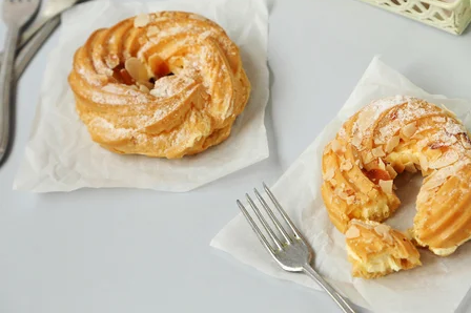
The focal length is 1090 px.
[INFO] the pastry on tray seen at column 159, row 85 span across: 8.8cm
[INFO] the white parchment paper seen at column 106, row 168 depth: 66.4cm
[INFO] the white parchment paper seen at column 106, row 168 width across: 12.9cm
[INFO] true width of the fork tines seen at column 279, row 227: 2.0cm
